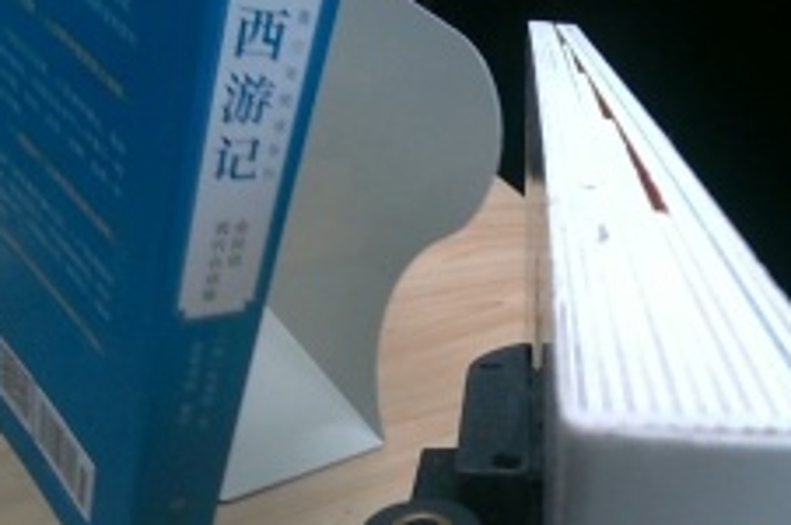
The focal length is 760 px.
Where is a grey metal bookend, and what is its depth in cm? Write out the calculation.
Position in the image: (383, 211)
Edge pixels: (324, 462), (437, 18)
Span in the image = sqrt((437 - 324)^2 + (462 - 18)^2) = 458 px
Real span: about 18.4 cm
Distance = focal length * real span / span in the image = 760 * 18.4 / 458 = 30.5 cm
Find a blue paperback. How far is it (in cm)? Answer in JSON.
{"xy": [68, 211], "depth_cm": 19.1}
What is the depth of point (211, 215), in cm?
16.6
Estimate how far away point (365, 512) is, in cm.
31.3
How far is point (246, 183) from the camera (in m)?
0.166
